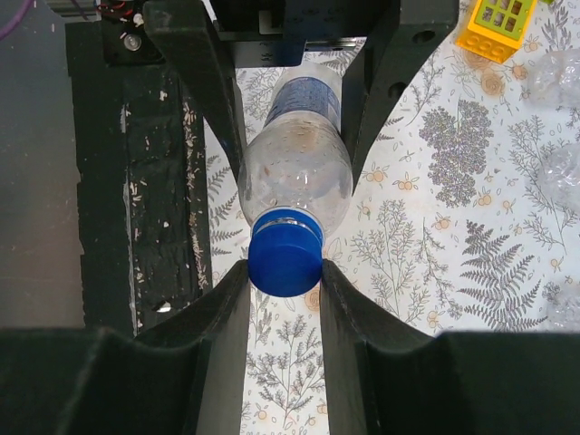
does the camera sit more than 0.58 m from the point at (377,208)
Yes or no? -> No
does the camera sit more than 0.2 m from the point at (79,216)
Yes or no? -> Yes
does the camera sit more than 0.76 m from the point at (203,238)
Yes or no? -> No
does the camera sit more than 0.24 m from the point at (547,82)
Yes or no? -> Yes
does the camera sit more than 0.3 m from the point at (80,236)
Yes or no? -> Yes
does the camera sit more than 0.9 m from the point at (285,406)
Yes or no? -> No
